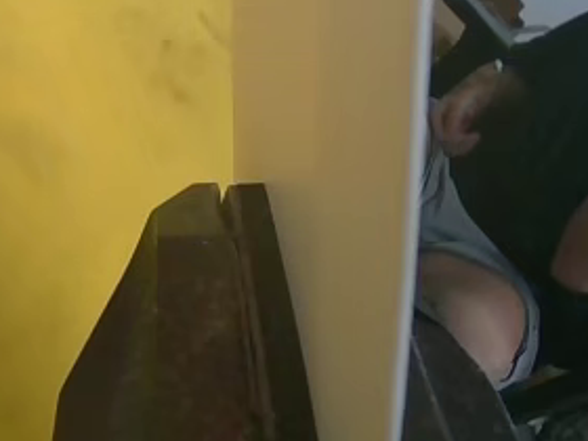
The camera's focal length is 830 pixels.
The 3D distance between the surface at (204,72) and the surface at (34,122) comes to 0.08 metres.
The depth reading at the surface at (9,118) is 0.17 metres.
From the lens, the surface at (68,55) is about 0.20 metres away.
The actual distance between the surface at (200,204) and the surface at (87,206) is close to 0.10 metres.
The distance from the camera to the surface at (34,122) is 0.18 metres.
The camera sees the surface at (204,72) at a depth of 0.25 metres.
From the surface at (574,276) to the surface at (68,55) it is 0.91 metres.
